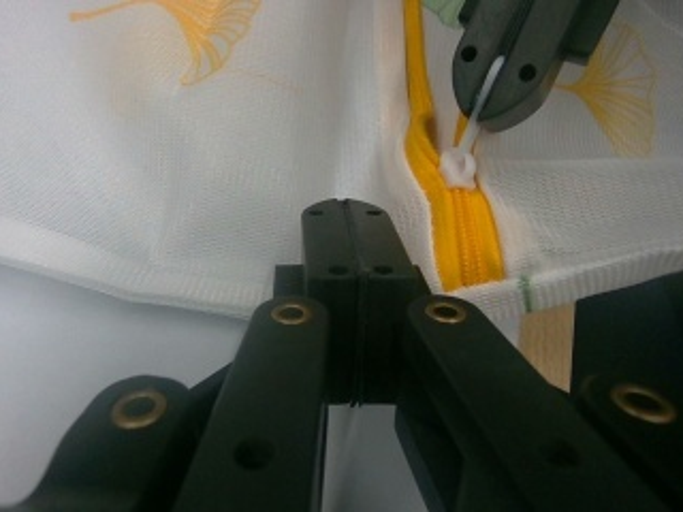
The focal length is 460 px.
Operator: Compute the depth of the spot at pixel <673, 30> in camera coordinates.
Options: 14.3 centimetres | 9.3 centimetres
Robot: 14.3 centimetres
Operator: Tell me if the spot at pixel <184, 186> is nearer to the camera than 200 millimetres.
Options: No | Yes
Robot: Yes
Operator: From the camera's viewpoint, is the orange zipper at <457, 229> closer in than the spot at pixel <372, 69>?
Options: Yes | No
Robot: Yes
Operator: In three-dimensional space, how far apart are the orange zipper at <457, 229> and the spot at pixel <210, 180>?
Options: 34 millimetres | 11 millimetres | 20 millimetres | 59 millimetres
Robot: 59 millimetres
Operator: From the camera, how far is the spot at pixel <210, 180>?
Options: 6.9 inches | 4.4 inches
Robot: 4.4 inches
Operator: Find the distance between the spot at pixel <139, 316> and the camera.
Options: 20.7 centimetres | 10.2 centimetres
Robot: 10.2 centimetres
